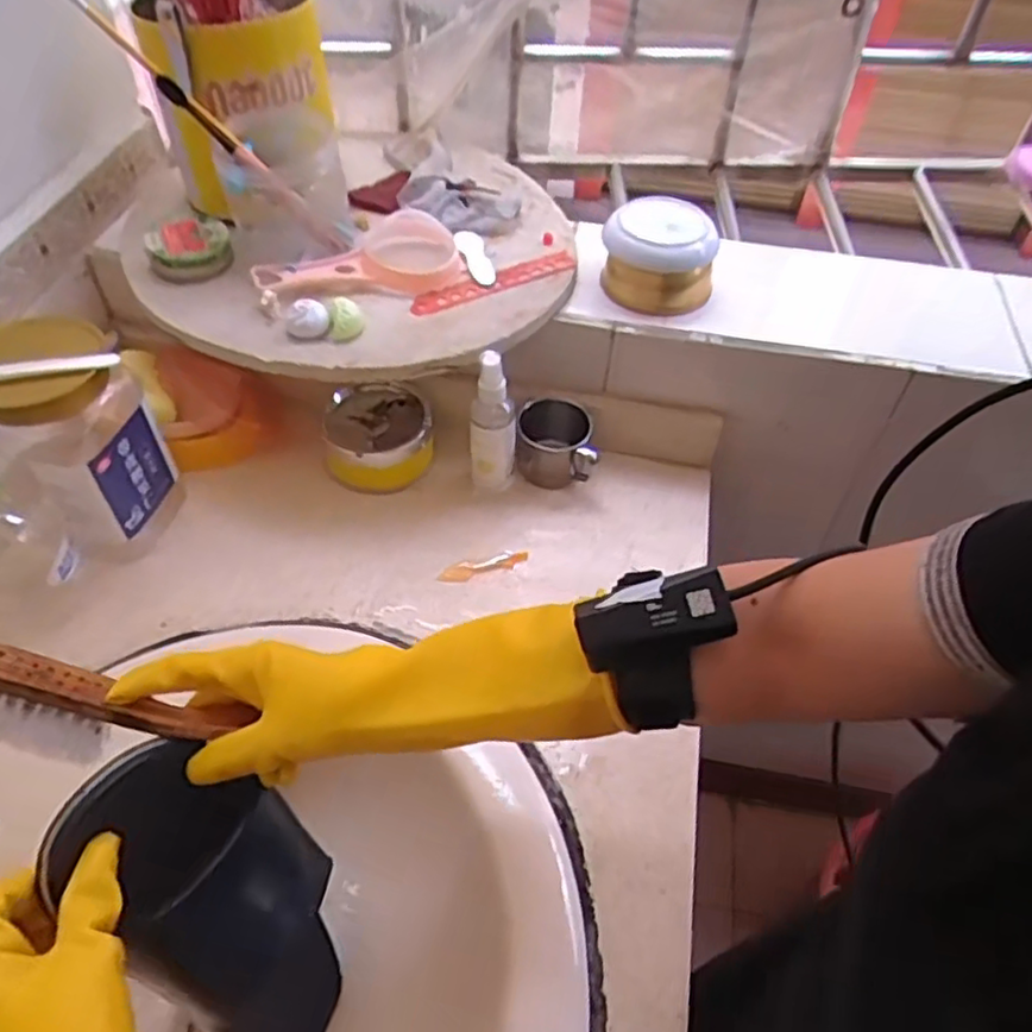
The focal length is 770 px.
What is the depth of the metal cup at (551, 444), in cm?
71.2
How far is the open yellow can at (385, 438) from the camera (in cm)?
70.8
